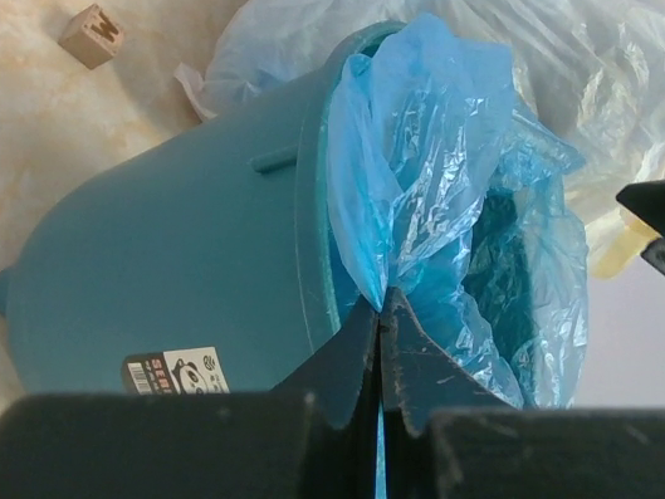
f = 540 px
Measure how far point (99, 355) and point (639, 244) are from each other. Report lengths in centimeters.
It's about 44.8 cm.

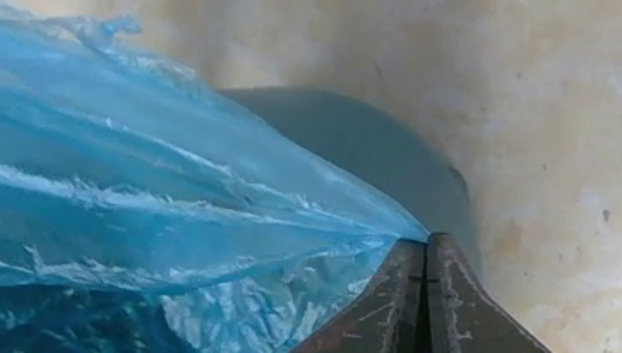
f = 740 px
Measure how far point (12, 220) and point (429, 281) are from each other. Report lengths in centimeters.
It's about 12.8 cm.

